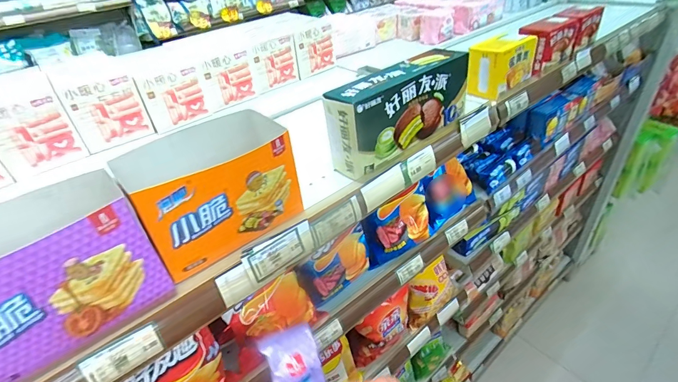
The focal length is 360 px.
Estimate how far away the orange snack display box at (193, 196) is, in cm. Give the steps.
Endpoints: (138, 218), (289, 133)
Actual span ≈ 19.0 cm
Span in pixels = √((289 - 138)² + (218 - 133)²) = 173 px
Depth = focal length · actual span / span in pixels = 360 · 19.0 / 173 = 39.5 cm
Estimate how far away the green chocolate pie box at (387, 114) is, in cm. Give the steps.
Endpoints: (329, 140), (466, 83)
Actual span ≈ 21.1 cm
Span in pixels = √((466 - 329)² + (140 - 83)²) = 148 px
Depth = focal length · actual span / span in pixels = 360 · 21.1 / 148 = 51.3 cm
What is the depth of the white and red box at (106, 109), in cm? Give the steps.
Endpoints: (77, 56), (114, 146)
Actual span ≈ 17.6 cm
Span in pixels = √((114 - 77)² + (146 - 56)²) = 97 px
Depth = focal length · actual span / span in pixels = 360 · 17.6 / 97 = 65.3 cm
